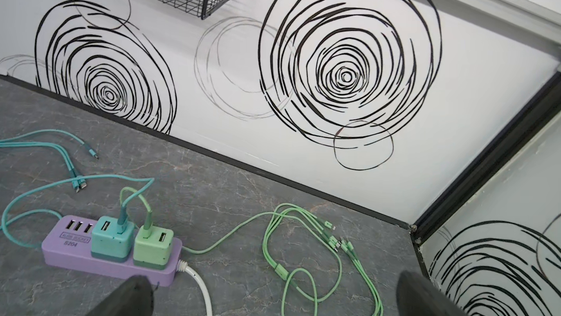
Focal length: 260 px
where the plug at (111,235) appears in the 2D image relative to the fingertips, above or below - Above.
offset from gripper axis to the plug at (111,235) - Left: 0.183 m / down: 0.145 m.
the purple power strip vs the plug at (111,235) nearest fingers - The plug.
